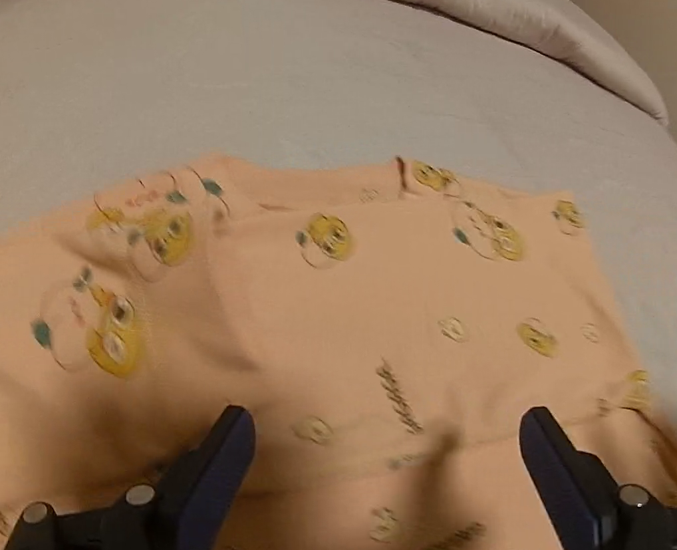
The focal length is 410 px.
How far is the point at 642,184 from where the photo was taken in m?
0.383

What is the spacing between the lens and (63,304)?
13.9 cm

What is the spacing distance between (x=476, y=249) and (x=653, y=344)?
0.531 feet

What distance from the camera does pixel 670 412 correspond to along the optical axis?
196 millimetres

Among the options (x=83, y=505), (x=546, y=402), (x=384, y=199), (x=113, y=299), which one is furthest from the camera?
(x=384, y=199)

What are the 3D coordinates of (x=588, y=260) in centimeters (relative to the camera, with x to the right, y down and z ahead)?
(17.3, -1.3, 24.7)

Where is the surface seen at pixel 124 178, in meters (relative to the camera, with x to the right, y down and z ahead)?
(-0.109, -0.050, 0.183)

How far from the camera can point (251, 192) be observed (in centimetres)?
19.5

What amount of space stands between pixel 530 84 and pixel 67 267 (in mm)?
496

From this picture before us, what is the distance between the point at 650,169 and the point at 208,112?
543 mm

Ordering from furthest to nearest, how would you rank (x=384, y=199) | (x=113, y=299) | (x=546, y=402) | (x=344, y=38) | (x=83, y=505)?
(x=344, y=38) > (x=384, y=199) > (x=546, y=402) > (x=113, y=299) > (x=83, y=505)

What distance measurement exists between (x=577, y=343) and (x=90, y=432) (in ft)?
0.780

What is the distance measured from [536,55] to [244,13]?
1.453 feet

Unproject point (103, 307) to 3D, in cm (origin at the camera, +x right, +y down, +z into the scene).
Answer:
(-9.4, 1.1, 14.3)

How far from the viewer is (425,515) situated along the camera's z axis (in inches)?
5.13

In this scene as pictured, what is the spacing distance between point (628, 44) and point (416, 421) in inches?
59.23

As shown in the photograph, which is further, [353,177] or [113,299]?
[353,177]

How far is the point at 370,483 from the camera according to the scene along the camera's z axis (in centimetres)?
13.4

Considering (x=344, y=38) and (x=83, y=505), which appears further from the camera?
(x=344, y=38)

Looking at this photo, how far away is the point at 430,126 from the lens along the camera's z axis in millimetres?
283

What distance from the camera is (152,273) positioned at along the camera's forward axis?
158 mm

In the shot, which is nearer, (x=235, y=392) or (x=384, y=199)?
(x=235, y=392)

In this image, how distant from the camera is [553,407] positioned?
0.562 ft
